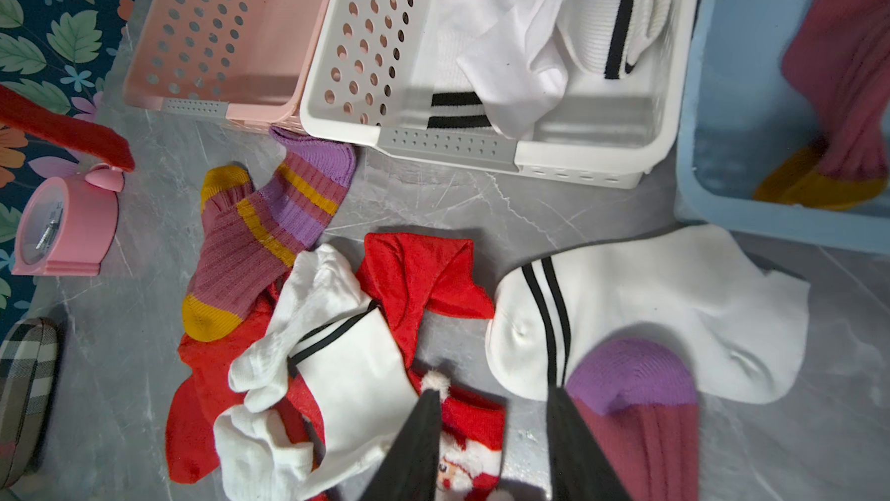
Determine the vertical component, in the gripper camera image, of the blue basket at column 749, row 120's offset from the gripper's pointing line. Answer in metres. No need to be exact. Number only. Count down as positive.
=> -0.05
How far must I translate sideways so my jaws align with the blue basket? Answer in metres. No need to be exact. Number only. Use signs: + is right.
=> 0.15
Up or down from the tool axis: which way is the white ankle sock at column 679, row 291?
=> down
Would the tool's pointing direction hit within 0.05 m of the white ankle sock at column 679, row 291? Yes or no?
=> No
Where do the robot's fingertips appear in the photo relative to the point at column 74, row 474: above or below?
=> Above
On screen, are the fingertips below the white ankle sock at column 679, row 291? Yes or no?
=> Yes
